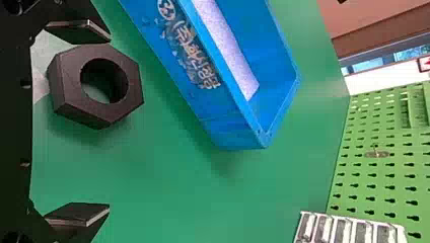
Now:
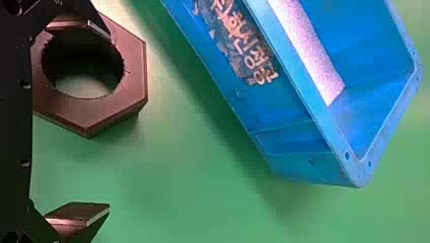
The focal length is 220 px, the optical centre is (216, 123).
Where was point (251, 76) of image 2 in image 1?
[201, 83]
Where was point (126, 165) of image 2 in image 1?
[122, 147]
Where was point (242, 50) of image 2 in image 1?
[197, 67]
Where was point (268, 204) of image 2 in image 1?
[213, 167]
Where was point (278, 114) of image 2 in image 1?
[219, 108]
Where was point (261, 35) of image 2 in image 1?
[210, 60]
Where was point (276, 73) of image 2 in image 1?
[219, 83]
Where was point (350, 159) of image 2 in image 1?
[260, 133]
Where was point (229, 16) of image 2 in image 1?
[189, 46]
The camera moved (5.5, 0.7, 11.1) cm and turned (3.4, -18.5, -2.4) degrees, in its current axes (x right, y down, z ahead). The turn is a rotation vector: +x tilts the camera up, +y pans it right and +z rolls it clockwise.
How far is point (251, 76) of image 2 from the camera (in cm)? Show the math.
Match in image 1: (201, 83)
Lens distortion: small
With the camera's turn undone = (201, 83) rotated by (-3.4, 18.5, 2.4) degrees = (275, 96)
Parallax in x = 275 − 251 = 24 px
Pixels from centre = 275 − 216 = 59 px
Depth = (focal length × move right − pixels from centre × move ahead) ÷ parallax = (220 × 5.5 − 59 × 11.1) ÷ 24 = (1210 − 654.9) ÷ 24 = 555.1 ÷ 24 = 23.1 cm
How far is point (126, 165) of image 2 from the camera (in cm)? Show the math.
Match in image 1: (122, 147)
Lens distortion: small
With the camera's turn undone = (122, 147) rotated by (-3.4, 18.5, 2.4) degrees = (197, 156)
Parallax in x = 197 − 126 = 71 px
Pixels from centre = 197 − 216 = -19 px
Depth = (focal length × move right − pixels from centre × move ahead) ÷ parallax = (220 × 5.5 − (-19) × 11.1) ÷ 71 = (1210 − (-210.9)) ÷ 71 = 1420.9 ÷ 71 = 20.0 cm
